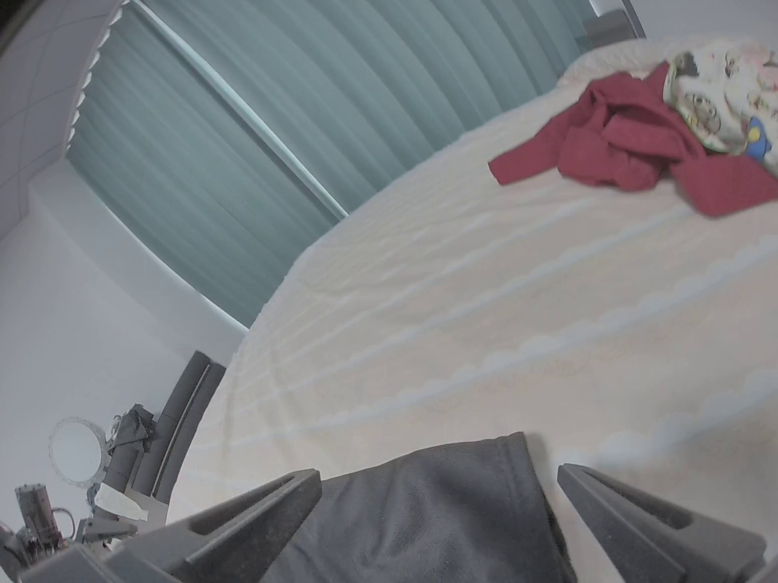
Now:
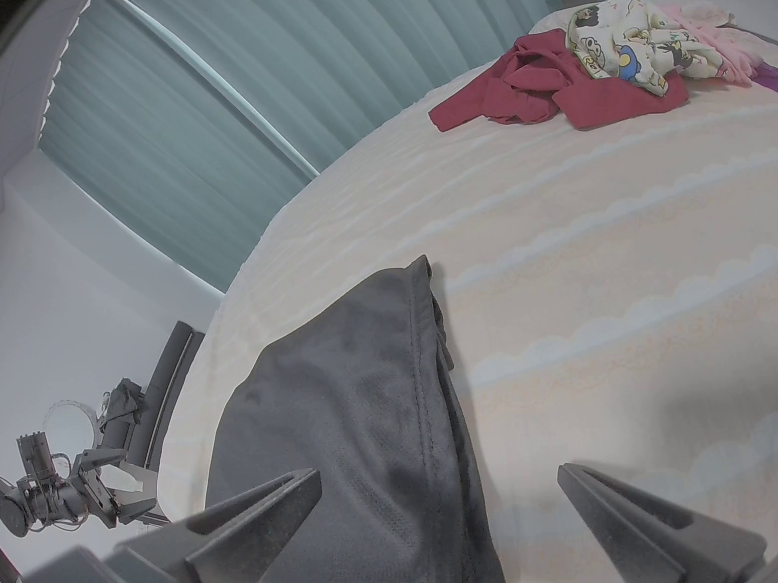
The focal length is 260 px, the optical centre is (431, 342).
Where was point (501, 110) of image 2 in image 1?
[589, 169]
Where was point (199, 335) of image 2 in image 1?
[217, 368]
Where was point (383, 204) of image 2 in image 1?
[443, 279]
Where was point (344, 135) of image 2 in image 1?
[372, 176]
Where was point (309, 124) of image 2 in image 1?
[338, 162]
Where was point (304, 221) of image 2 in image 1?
[334, 273]
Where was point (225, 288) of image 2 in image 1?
[246, 324]
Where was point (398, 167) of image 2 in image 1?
[453, 227]
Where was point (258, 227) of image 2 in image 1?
[282, 263]
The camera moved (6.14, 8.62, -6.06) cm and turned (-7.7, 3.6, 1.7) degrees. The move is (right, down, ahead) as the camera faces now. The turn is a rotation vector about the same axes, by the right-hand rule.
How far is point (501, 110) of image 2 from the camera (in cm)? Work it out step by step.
Same point in image 1: (589, 169)
Lens distortion: too large to triangulate
Depth by eye ≈ 26.4 cm
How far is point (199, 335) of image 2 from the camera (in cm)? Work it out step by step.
Same point in image 1: (217, 368)
Lens distortion: too large to triangulate
Depth by eye ≈ 174.2 cm
